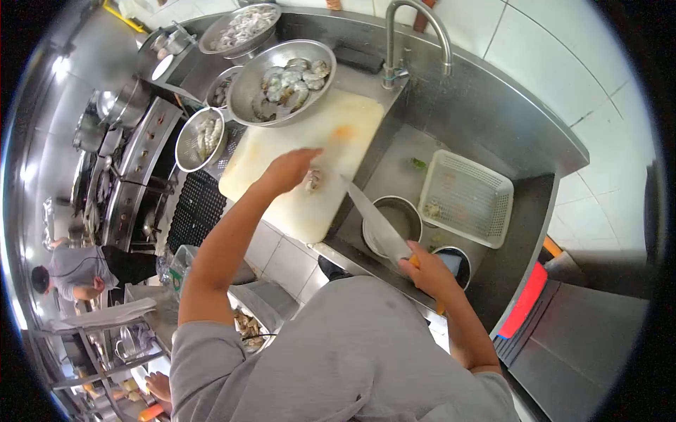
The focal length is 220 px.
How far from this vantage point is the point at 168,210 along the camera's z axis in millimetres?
1685

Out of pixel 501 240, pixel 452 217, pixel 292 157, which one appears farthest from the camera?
pixel 452 217

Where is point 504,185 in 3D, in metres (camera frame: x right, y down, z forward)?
(0.638, -0.106, 0.601)

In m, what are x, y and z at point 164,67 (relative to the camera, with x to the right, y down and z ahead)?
(-0.957, -0.841, 0.739)

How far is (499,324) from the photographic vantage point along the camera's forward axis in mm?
375

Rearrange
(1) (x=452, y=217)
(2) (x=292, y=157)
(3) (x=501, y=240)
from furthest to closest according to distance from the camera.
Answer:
(1) (x=452, y=217)
(3) (x=501, y=240)
(2) (x=292, y=157)

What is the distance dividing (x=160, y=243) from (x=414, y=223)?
87.11 inches

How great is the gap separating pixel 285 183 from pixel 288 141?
0.545 feet

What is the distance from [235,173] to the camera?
21.49 inches

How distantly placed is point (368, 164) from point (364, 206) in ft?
1.350

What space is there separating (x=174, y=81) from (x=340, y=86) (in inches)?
36.88

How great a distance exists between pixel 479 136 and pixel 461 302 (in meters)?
0.597

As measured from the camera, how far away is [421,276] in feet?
1.206

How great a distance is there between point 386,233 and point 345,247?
30.7 centimetres

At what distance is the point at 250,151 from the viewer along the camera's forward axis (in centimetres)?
53.6

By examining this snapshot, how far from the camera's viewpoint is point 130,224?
1.262 m

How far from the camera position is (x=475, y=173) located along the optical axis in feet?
2.198

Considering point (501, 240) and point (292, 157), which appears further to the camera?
point (501, 240)

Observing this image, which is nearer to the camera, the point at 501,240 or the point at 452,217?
the point at 501,240

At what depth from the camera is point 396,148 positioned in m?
0.773

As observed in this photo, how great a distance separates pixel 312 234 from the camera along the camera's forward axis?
1.633 feet

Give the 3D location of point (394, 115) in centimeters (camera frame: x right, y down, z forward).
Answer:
(24.1, -37.7, 74.3)
